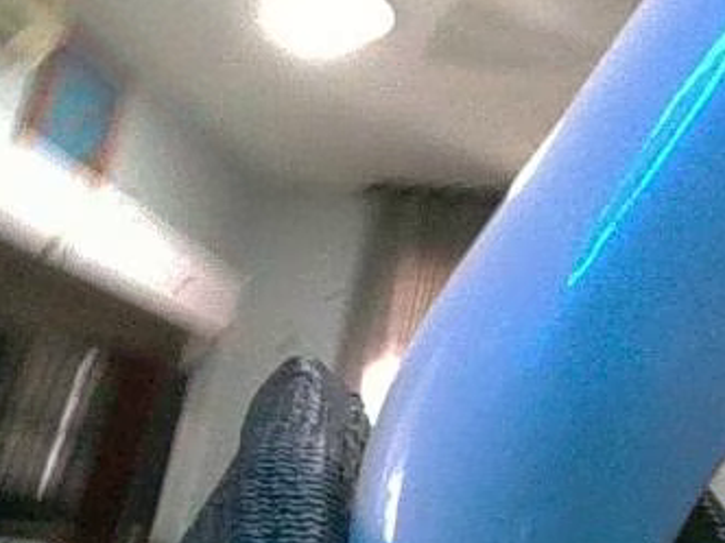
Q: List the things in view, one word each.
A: light, ceiling, wall, curtain, picture
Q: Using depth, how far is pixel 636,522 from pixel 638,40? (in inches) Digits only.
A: 1.4
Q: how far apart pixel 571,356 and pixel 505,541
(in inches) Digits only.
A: 0.5
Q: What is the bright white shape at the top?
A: A ceiling light
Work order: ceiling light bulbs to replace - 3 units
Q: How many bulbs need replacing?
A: The work order says 3 bulbs need replacing.
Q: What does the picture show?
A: A tilted, blurry view of a room with a large, shiny blue object close to the camera, a dark woven object behind it, and a bright ceiling light above.
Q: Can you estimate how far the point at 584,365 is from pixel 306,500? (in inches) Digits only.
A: 1.0
